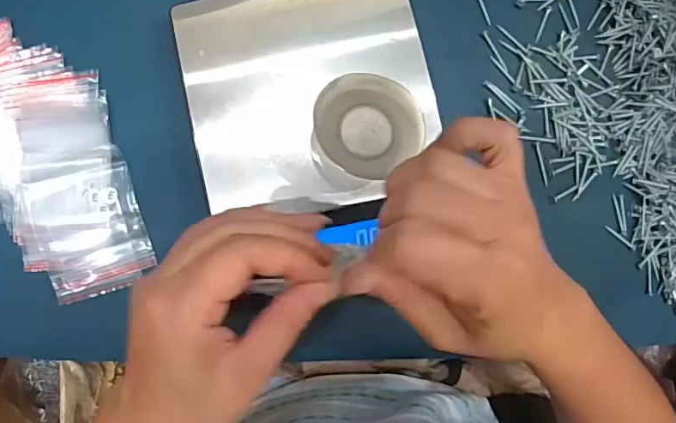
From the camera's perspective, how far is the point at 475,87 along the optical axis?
0.384m

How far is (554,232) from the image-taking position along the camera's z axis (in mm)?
396

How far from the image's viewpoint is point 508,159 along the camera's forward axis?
0.206 m

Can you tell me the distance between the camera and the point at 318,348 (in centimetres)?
38.1

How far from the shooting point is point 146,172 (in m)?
0.347

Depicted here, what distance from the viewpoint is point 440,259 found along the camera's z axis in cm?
18.3

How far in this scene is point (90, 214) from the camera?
1.145 feet
